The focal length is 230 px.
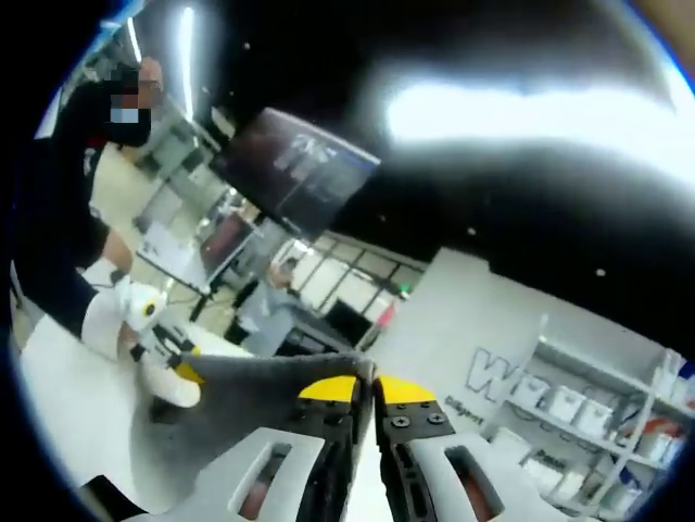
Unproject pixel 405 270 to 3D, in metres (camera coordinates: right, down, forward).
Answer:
(0.805, -0.012, 4.245)

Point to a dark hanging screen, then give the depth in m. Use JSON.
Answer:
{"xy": [293, 169], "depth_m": 0.672}

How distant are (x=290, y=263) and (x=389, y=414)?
3415 mm

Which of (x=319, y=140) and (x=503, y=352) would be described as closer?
(x=319, y=140)

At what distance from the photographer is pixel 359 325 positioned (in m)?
3.906

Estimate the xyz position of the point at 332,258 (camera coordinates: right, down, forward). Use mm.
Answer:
(-691, -297, 5427)

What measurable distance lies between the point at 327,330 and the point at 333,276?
7.840ft

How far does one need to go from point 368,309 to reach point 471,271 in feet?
6.674

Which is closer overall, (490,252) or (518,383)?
(518,383)

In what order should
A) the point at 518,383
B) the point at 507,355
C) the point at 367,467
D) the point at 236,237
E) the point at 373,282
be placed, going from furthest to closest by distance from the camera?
1. the point at 373,282
2. the point at 507,355
3. the point at 518,383
4. the point at 236,237
5. the point at 367,467

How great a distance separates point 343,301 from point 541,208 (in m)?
3.698

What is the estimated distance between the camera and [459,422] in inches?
76.47

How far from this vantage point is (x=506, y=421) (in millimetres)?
1662

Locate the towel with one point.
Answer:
[244, 408]

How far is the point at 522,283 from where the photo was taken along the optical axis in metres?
2.412

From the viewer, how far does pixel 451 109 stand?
3.891ft

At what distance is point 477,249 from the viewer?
111.04 inches

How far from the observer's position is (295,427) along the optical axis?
0.215ft

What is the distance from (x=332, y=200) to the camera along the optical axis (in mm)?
647
